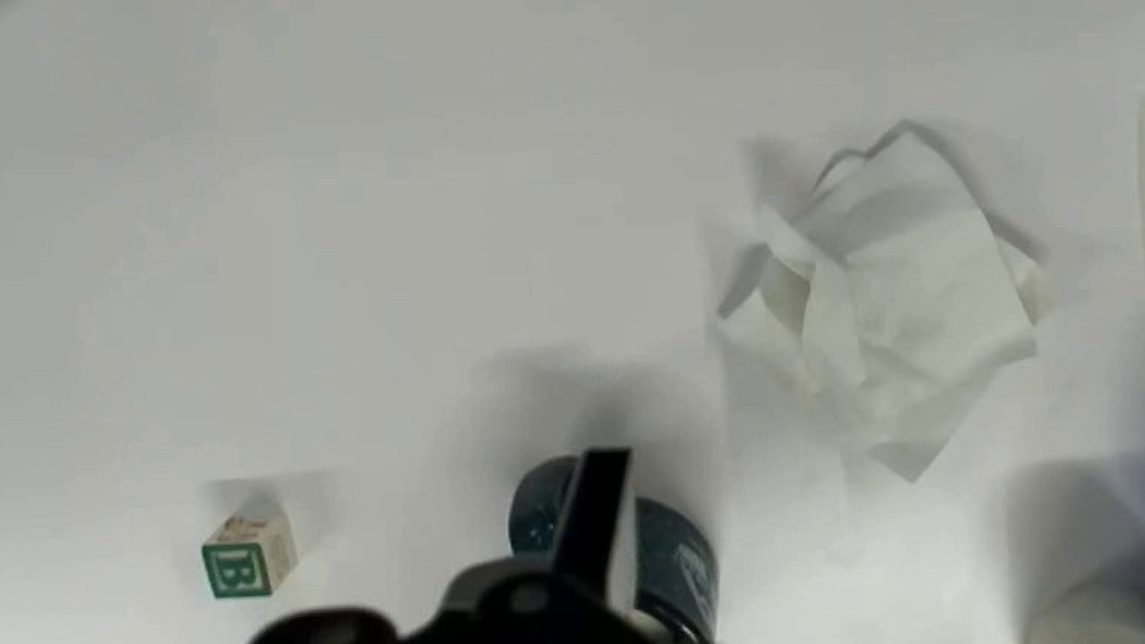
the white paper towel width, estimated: 4.8 inches
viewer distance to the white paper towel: 20.1 inches
